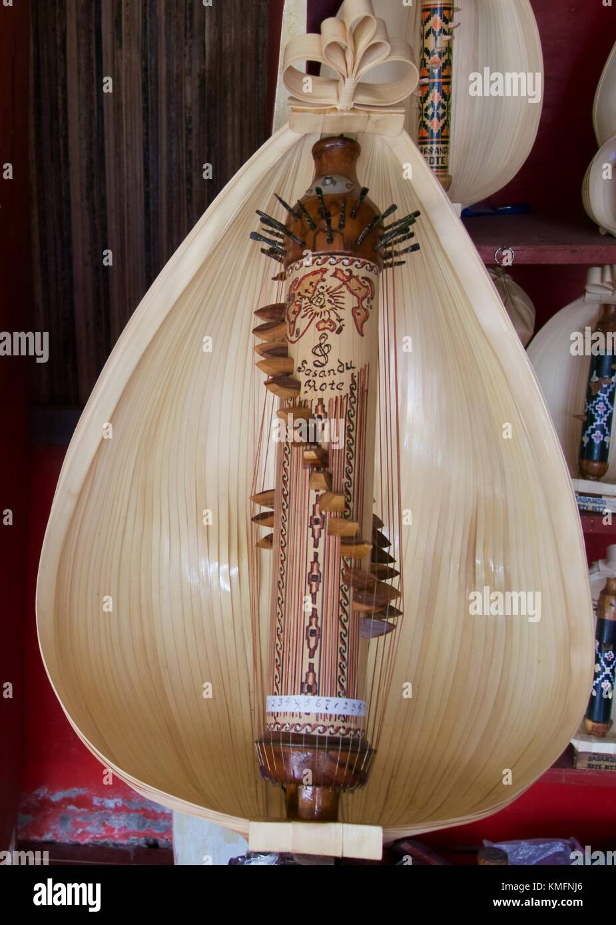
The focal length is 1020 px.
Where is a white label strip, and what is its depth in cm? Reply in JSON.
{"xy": [315, 705], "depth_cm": 91.8}
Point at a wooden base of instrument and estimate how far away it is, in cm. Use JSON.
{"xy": [313, 771], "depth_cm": 90.9}
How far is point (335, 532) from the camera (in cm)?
93.0
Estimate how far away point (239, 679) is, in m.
1.055
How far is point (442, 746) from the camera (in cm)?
102.3
